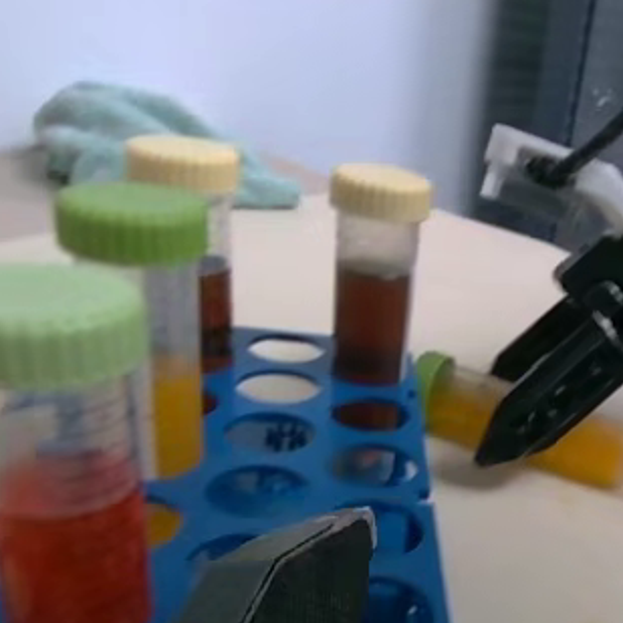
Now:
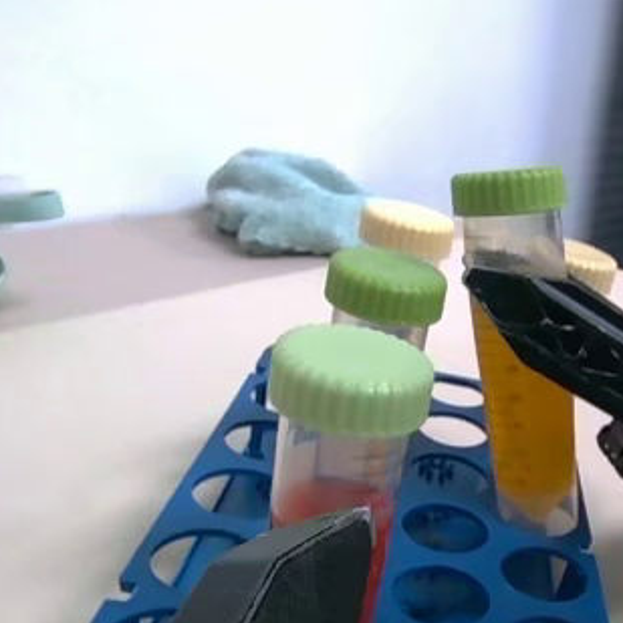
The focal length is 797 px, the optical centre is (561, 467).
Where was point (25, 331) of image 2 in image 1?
out of view
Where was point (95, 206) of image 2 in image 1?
out of view
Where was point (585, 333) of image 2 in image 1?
moved
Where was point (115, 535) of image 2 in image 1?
out of view
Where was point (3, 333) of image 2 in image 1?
out of view
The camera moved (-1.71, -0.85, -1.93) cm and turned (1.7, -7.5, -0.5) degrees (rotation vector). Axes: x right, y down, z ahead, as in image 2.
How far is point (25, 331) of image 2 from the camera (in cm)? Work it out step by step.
Match in image 1: out of view, so can't triangulate
Depth by eye ≈ 44.8 cm
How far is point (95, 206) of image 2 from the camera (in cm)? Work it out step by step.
Match in image 1: out of view, so can't triangulate
Depth by eye ≈ 65.0 cm
